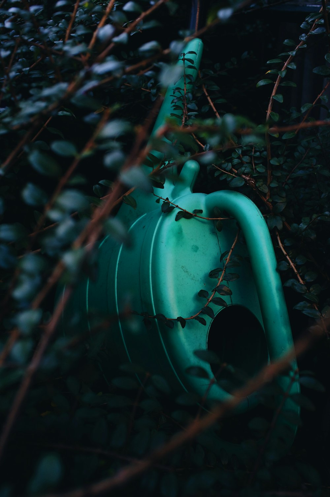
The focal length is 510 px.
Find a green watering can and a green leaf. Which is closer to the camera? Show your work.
Green watering can: pixel (179, 286), depth ~ 55.1 cm
Green leaf: pixel (47, 473), depth ~ 29.9 cm
Compare the depths: 29.9 < 55.1
Closer: green leaf
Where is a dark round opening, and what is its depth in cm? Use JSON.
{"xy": [237, 346], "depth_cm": 67.7}
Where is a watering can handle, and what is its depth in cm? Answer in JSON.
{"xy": [263, 280], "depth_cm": 52.0}
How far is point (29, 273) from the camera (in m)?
0.325
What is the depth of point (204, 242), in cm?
58.2
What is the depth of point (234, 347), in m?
0.683
